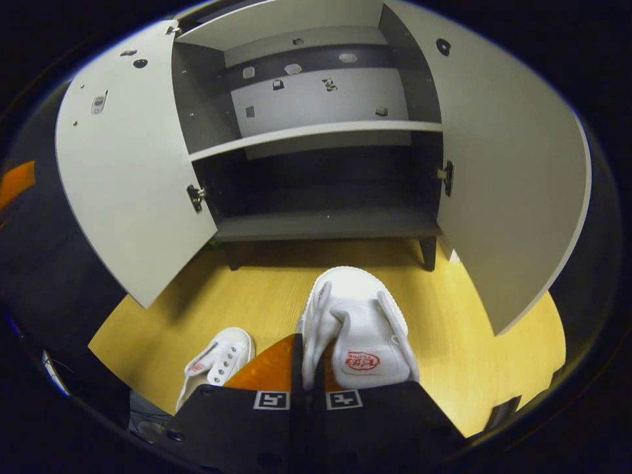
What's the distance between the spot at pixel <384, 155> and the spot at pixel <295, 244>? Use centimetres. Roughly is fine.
40 centimeters
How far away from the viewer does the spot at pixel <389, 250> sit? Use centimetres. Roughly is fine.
49 centimeters
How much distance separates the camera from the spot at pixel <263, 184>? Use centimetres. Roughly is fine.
67 centimeters
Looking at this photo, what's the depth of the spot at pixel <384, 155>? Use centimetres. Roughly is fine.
57 centimeters
